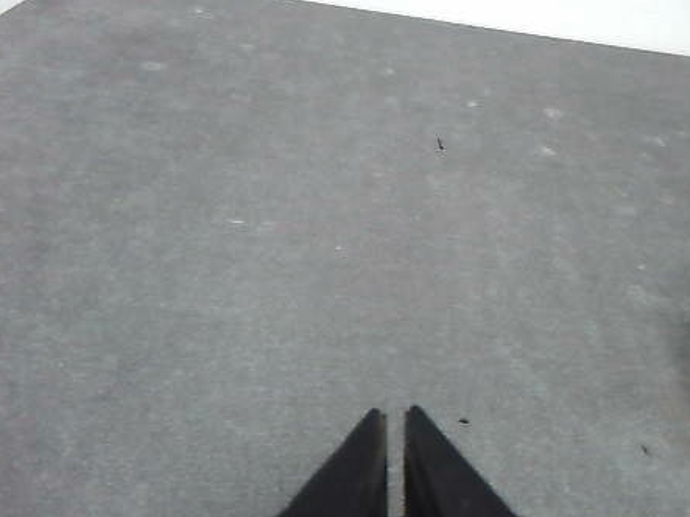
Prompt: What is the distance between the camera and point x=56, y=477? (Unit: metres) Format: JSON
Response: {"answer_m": 0.241}

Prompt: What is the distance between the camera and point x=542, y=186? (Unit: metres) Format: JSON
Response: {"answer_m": 0.443}

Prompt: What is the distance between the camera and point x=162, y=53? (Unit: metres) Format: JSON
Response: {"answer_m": 0.551}

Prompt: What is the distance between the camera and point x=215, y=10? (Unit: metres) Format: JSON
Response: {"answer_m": 0.649}

